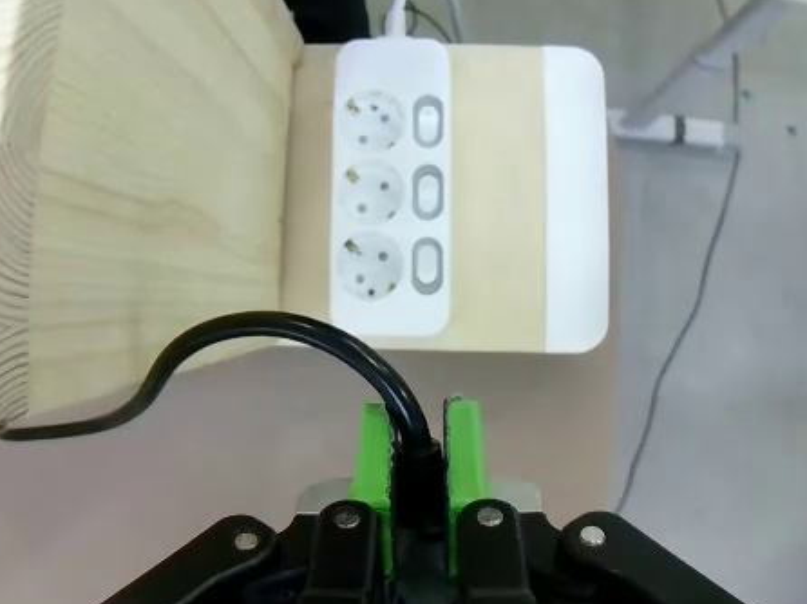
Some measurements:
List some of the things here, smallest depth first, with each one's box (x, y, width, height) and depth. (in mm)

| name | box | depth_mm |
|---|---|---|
| white power strip | [329, 38, 123, 298] | 370 |
| light wooden board | [282, 45, 264, 308] | 403 |

